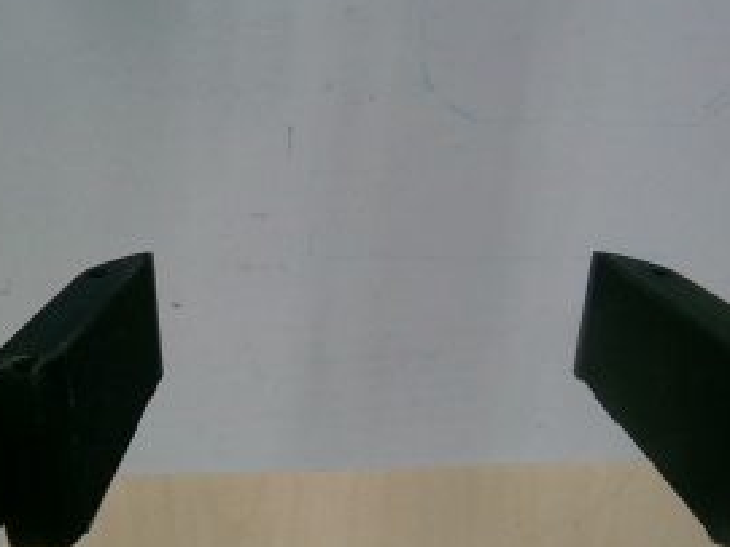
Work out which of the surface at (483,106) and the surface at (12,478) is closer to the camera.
the surface at (12,478)

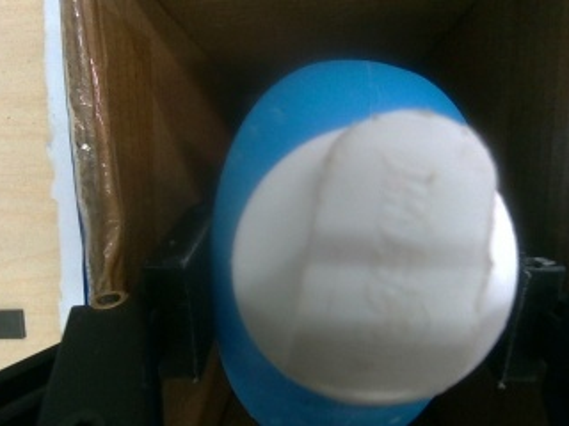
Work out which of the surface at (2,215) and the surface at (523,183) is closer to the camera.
the surface at (523,183)

